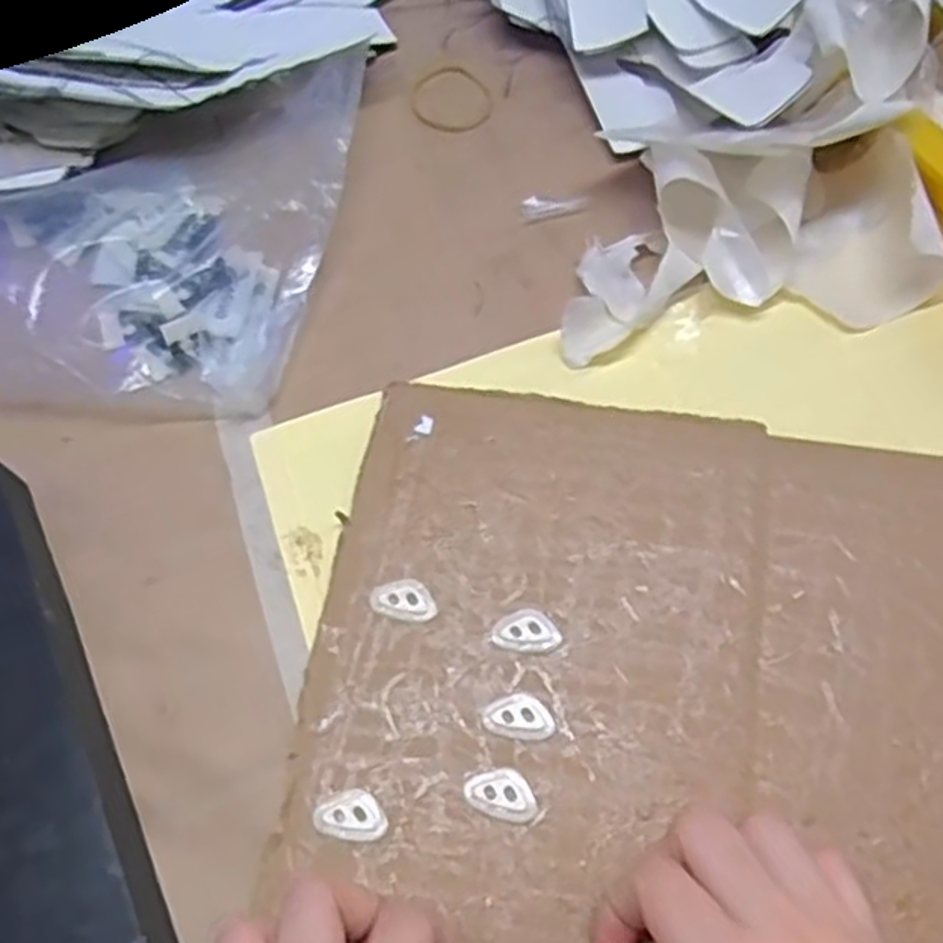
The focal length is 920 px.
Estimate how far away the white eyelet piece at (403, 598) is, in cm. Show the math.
Endpoints: (369, 602), (435, 602)
Physical size ≈ 2.5 cm
Size in pixels = 435 − 369 = 66 px
Depth = focal length × physical size / size in pixels = 920 × 2.5 / 66 = 34.8 cm
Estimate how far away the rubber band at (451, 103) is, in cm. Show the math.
Endpoints: (411, 99), (491, 99)
Physical size ≈ 4.2 cm
Size in pixels = 491 − 411 = 80 px
Depth = focal length × physical size / size in pixels = 920 × 4.2 / 80 = 48.3 cm
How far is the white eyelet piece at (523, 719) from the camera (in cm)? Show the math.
Endpoints: (481, 721), (555, 721)
Physical size ≈ 2.7 cm
Size in pixels = 555 − 481 = 74 px
Depth = focal length × physical size / size in pixels = 920 × 2.7 / 74 = 33.6 cm
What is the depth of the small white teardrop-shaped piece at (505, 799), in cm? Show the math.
Endpoints: (463, 785), (539, 807)
Physical size ≈ 2.8 cm
Size in pixels = √((539 − 463)² + (807 − 785)²) = 79 px
Depth = focal length × physical size / size in pixels = 920 × 2.8 / 79 = 32.6 cm
